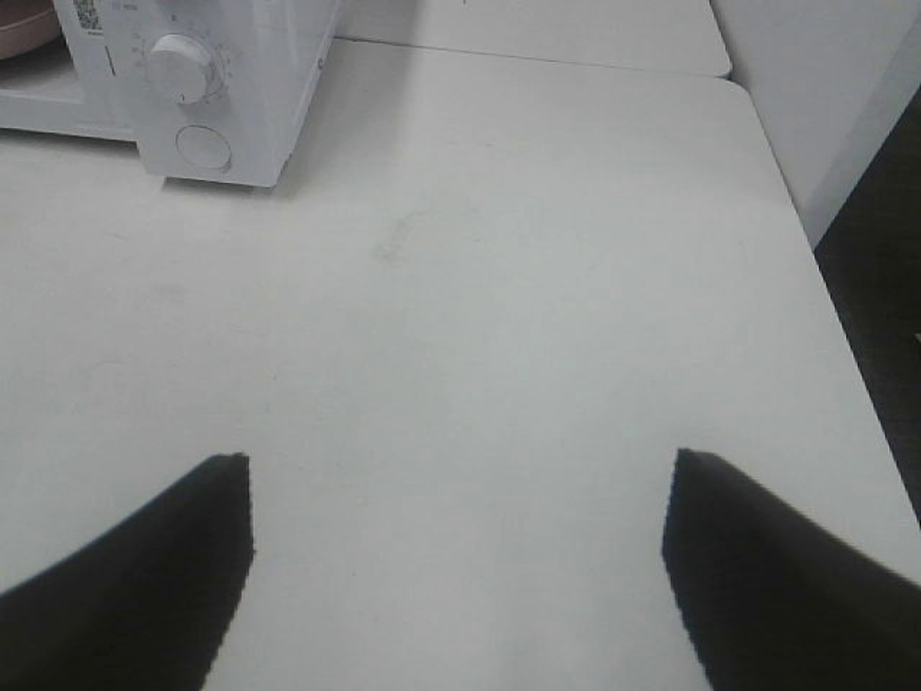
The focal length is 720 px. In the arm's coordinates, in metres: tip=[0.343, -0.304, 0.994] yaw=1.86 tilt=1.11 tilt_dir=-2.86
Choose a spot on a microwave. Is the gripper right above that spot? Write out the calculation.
Microwave: pixel (230, 72)
Where the gripper would land: below the image
Offset right in the image ≈ -0.128 m
Offset up in the image ≈ 0.345 m
Image right, in the arm's axes = (cos(yaw), sin(yaw)) = (cos(1.86), sin(1.86)) = (-0.285, 0.958)
Image up, in the arm's axes = (-sin(yaw), cos(yaw)) = (-0.958, -0.285)
Move = offset right · image right + offset up · image up = -0.128 · (-0.285, 0.958) + 0.345 · (-0.958, -0.285) = (-0.294, -0.221) m
Target = tip + move = (0.343, -0.304) + (-0.294, -0.221) = (0.049, -0.525) m
Distance to move = √((-0.294)² + (-0.221)²) = 0.368 m
Lined up (within 0.02 m)? 0.368 ≥ 0.02, so no
